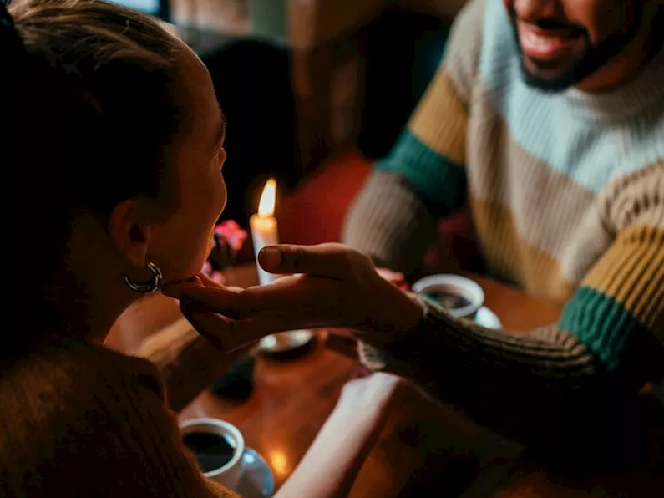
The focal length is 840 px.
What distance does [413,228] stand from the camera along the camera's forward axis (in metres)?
1.55

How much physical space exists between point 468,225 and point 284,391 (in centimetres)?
85

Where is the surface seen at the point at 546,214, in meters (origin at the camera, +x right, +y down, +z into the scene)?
(0.39, -0.06, 1.51)

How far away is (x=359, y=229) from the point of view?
1.55 m

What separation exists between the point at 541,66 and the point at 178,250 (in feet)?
2.51

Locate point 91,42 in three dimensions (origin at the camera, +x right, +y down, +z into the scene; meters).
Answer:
(-0.20, -0.17, 0.71)

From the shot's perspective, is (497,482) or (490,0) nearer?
(497,482)

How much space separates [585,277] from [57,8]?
0.86 meters

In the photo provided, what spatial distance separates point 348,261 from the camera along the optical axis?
925mm

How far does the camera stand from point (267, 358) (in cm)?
121

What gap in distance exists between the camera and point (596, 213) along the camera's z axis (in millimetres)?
1348

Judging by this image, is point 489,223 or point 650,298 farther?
point 489,223

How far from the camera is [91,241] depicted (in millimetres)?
769

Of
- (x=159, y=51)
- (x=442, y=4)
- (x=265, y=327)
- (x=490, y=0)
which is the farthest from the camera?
(x=442, y=4)

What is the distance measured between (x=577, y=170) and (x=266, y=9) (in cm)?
118

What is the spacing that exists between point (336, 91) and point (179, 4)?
50cm

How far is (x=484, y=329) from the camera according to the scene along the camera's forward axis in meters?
1.10

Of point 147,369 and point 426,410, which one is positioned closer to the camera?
point 147,369

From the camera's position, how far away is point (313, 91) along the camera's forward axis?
7.71 feet

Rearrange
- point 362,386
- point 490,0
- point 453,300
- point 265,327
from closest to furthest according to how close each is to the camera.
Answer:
point 265,327 → point 362,386 → point 453,300 → point 490,0

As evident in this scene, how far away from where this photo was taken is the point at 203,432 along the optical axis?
1.01 m

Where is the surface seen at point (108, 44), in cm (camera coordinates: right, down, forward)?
(-19, -17, 72)

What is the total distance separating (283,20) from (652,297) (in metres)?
1.48
